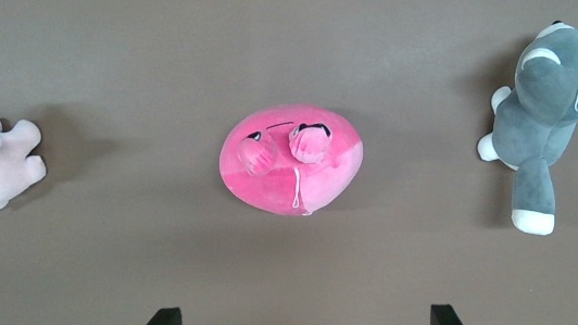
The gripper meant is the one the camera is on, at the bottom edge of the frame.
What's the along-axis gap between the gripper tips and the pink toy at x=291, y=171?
Approximately 33.6 cm

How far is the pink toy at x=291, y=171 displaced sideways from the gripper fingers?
Left by 3.7 cm

